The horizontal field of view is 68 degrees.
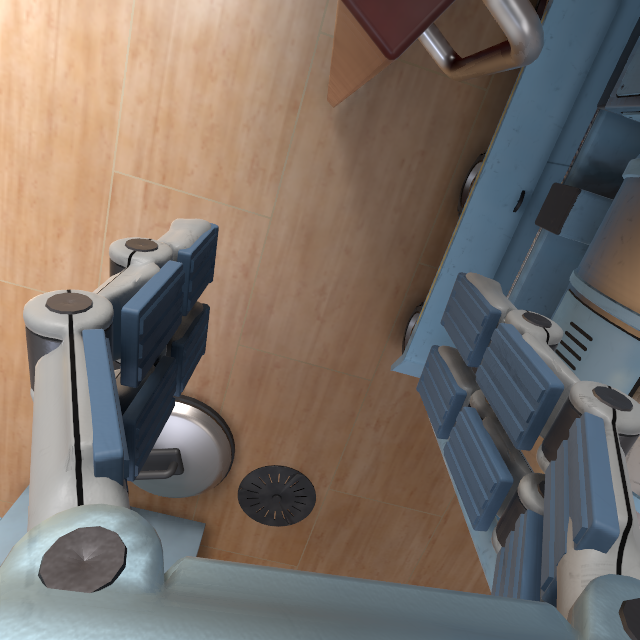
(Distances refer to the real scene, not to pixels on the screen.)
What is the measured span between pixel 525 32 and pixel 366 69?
0.264 ft

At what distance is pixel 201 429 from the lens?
41.21 inches

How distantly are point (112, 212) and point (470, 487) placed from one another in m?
0.926

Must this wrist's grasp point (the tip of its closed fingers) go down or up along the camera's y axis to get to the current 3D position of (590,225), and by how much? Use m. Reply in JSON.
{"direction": "up", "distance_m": 0.123}

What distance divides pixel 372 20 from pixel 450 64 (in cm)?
21.8

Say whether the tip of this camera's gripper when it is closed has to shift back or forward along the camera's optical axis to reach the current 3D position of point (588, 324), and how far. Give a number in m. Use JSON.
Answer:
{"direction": "forward", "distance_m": 0.318}

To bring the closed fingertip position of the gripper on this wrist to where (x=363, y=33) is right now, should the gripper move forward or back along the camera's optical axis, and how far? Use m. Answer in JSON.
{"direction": "back", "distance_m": 0.046}

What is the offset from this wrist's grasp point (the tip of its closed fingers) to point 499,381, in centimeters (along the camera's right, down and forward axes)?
(4.3, 1.1, -2.9)

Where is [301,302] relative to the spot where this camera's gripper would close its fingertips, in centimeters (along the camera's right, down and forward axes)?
(-4.0, -4.0, 82.6)

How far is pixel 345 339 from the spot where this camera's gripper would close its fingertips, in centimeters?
86.1

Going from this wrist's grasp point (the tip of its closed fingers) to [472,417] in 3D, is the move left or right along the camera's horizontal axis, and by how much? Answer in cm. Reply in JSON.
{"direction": "right", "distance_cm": 4.1}

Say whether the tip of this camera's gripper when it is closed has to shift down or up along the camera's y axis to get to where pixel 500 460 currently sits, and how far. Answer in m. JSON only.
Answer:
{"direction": "down", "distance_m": 0.031}

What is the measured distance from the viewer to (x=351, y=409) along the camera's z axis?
3.531ft

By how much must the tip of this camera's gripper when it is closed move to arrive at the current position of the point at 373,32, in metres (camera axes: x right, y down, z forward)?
(0.009, -0.064, -0.051)

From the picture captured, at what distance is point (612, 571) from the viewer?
67 mm

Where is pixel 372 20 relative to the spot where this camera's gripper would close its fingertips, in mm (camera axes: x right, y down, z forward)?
(9, -65, -52)

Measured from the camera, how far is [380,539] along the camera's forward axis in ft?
4.044

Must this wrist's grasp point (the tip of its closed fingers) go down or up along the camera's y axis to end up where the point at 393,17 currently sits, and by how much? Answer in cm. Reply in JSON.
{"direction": "up", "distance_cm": 6.6}

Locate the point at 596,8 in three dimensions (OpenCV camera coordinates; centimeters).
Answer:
(37.1, -41.8, 64.0)

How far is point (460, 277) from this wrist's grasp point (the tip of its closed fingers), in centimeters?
4.7
